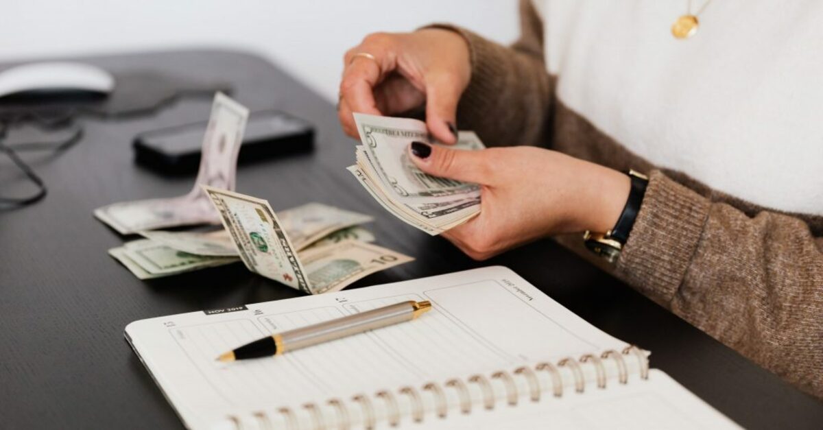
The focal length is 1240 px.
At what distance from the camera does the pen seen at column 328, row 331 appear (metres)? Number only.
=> 0.684
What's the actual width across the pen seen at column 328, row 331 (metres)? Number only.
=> 0.010
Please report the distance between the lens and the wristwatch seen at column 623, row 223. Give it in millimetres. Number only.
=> 805
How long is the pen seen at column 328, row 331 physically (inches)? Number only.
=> 4.8
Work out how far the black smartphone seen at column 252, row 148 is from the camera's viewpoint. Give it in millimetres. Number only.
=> 991
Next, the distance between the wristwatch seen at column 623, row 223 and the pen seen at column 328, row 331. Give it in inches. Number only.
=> 8.9
